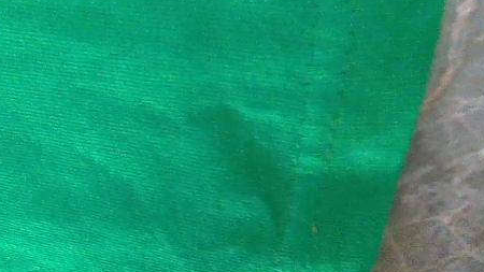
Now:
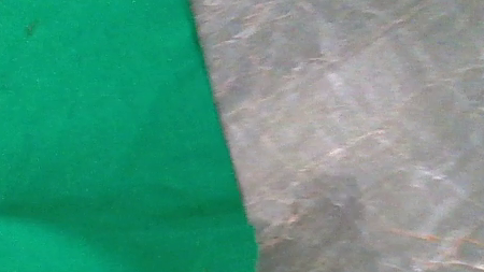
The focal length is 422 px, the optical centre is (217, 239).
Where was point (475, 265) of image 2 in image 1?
out of view
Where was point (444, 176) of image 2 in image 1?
out of view
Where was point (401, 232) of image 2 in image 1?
out of view
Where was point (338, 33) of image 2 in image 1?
out of view
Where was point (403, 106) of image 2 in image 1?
out of view
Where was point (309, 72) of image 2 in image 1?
out of view
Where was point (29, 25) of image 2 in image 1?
out of view
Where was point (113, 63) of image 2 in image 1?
out of view
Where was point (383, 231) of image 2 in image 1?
out of view
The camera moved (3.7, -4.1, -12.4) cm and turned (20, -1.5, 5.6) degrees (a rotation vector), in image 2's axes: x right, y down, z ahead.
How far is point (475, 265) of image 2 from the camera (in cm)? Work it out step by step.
Match in image 1: out of view, so can't triangulate
Depth by eye ~ 17.2 cm
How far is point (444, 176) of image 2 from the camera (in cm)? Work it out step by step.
Match in image 1: out of view, so can't triangulate
Depth by eye ~ 17.2 cm
